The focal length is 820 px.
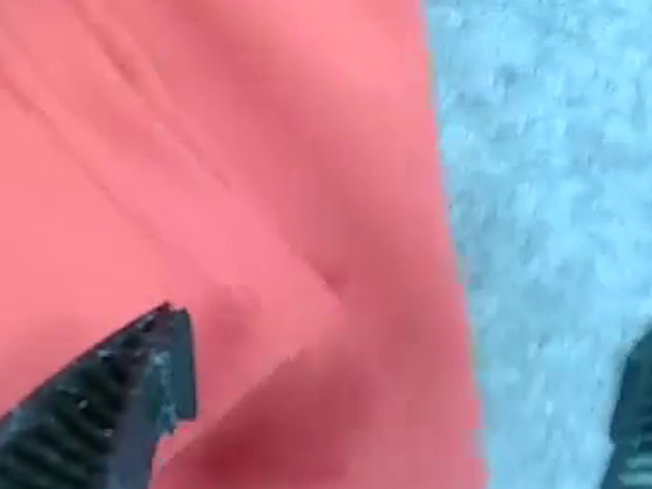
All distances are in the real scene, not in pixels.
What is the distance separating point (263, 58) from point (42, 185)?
1.92 inches

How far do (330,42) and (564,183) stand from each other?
7.1 centimetres

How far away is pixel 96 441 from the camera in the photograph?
10.0 centimetres

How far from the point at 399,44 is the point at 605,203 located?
2.83 inches

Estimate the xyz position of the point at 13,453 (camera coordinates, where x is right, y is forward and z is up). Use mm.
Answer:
(-37, 95, -25)

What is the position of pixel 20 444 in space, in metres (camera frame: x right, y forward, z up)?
(-0.036, 0.097, -0.024)

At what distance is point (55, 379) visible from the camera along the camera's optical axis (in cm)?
10.9

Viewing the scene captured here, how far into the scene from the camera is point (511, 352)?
21.6 cm

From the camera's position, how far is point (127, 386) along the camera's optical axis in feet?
0.36

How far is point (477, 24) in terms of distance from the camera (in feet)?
0.57

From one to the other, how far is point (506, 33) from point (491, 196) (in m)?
0.04

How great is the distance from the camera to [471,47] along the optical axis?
0.18 m

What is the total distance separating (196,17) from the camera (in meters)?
0.15

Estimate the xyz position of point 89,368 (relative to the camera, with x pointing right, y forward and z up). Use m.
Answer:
(-0.033, 0.112, -0.017)

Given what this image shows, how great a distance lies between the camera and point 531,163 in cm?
19.4

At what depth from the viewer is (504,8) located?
0.17 metres

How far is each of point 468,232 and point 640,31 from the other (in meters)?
0.06
